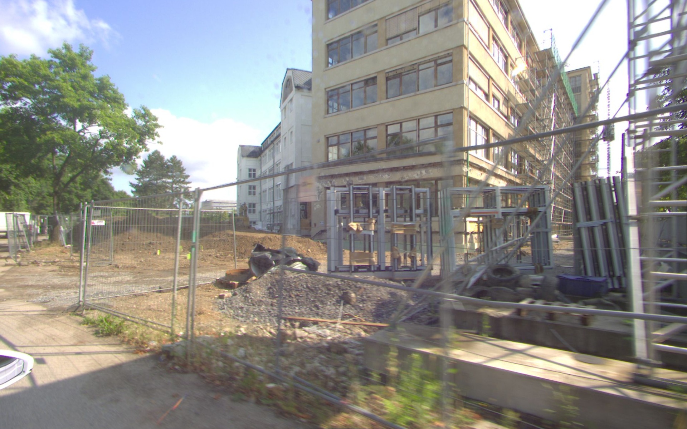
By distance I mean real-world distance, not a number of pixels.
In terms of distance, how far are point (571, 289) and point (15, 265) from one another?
60.8 feet

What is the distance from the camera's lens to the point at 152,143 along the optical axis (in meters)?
22.8

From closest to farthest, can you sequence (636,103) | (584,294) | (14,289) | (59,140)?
(636,103)
(584,294)
(14,289)
(59,140)

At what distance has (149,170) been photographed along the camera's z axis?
258 ft

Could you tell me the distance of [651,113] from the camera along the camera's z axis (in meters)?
1.56

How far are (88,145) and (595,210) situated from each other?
2998 cm

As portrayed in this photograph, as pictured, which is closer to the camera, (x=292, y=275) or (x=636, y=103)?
(x=636, y=103)

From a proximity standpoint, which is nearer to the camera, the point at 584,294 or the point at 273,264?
the point at 584,294

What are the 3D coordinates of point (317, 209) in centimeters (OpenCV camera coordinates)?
(-222, -94, 2997)

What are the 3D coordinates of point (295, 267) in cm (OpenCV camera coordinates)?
(-121, 112, 875)

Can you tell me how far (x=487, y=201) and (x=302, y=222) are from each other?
34425mm

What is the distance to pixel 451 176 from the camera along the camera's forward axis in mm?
22711

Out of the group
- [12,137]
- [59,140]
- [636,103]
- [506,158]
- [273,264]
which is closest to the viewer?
[636,103]

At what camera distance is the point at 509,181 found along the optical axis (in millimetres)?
32399

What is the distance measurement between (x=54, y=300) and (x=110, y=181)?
69.2 ft

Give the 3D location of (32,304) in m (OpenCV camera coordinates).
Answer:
(-6.61, 1.71, 7.47)

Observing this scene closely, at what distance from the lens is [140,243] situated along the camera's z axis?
62.8 feet

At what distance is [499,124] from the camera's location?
3164mm

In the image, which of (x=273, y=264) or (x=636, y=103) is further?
(x=273, y=264)

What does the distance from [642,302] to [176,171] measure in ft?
278

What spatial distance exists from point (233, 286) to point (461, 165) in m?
18.2

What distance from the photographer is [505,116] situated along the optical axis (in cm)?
316

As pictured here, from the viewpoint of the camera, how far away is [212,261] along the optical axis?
1637 centimetres
